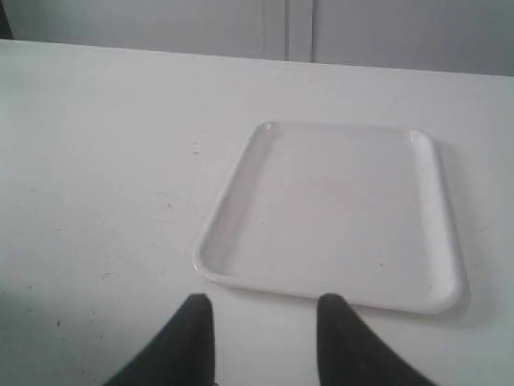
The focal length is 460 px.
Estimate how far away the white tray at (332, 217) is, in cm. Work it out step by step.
Physical size ≈ 19.1 cm
Opposite edges: (223, 195), (453, 227)
Apparent size = sqrt((453 - 223)^2 + (227 - 195)^2) = 232 px
Distance from the camera = focal length * physical size / apparent size = 460 * 19.1 / 232 = 37.9 cm
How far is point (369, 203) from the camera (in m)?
0.394
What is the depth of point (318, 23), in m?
0.732
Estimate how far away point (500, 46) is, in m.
0.673
